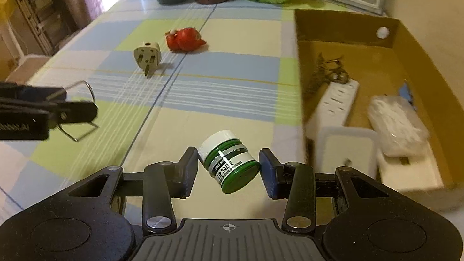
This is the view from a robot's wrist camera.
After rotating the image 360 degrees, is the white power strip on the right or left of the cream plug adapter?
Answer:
Right.
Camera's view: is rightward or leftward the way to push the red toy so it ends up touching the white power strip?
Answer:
Rightward.
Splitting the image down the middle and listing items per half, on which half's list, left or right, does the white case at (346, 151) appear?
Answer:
Right.
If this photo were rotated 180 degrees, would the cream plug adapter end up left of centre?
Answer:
No.
